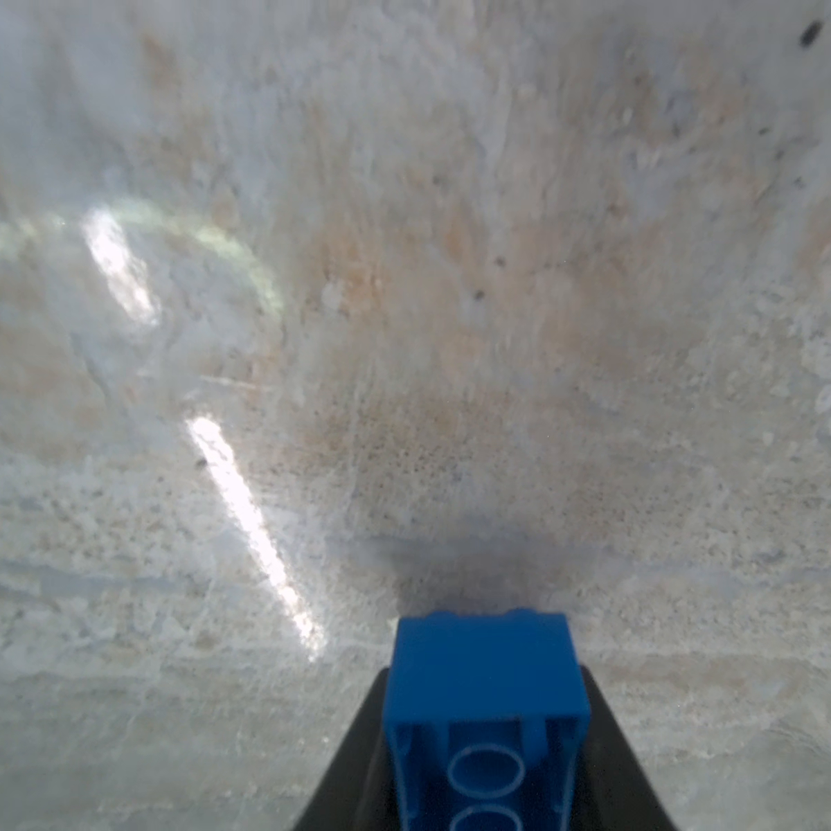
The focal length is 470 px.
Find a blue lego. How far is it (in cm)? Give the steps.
Position in the image: (512, 780)
Edge pixels: (383, 720), (588, 720)
Apparent span = 588 - 383 = 205 px
Real span ≈ 3.2 cm
Distance = focal length · real span / apparent span = 470 · 3.2 / 205 = 7.3 cm
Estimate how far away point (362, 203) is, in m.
0.075
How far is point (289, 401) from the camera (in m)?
0.084
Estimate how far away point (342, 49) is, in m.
0.067
